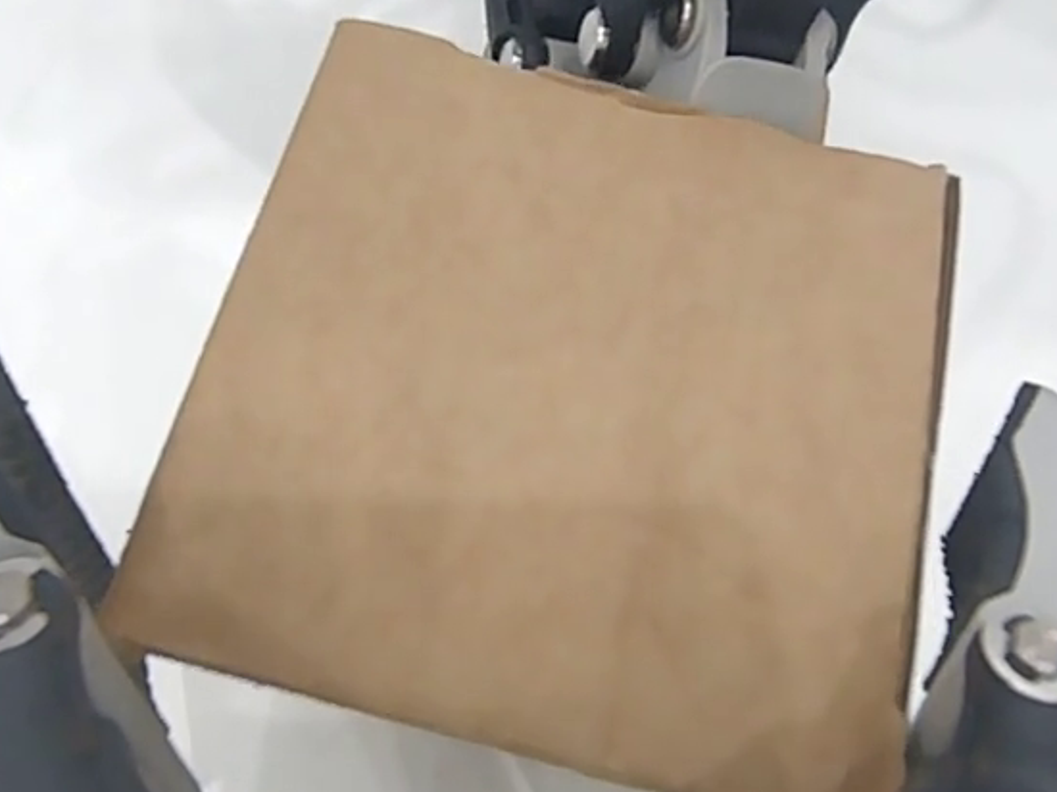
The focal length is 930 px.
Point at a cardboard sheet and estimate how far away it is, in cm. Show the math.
Pixel: (552, 446)
Edge pixels: (213, 328), (925, 514)
Span in the image = √((925 − 213)² + (514 − 328)²) = 736 px
Real span ≈ 8.0 cm
Depth = focal length × real span ÷ span in the image = 930 × 8.0 ÷ 736 = 10.1 cm
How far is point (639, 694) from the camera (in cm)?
8.9
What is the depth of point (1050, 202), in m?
0.21
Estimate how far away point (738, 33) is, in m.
0.12
